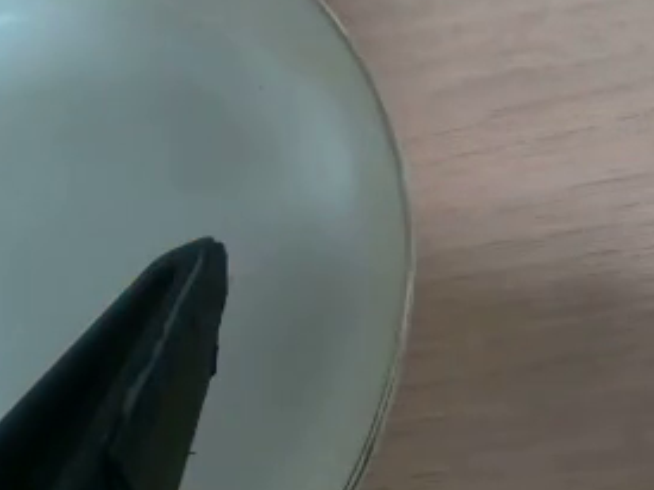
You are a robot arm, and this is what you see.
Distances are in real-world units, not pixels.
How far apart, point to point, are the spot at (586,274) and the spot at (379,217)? 0.040 m.
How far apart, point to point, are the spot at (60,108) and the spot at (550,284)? 0.109 m.
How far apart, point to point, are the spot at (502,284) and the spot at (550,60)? 0.049 m.
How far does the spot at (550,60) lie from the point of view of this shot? 0.156 m.
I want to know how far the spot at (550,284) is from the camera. 0.140 m.
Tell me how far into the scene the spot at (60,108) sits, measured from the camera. 0.177 m.
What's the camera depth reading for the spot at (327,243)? 0.154 m.
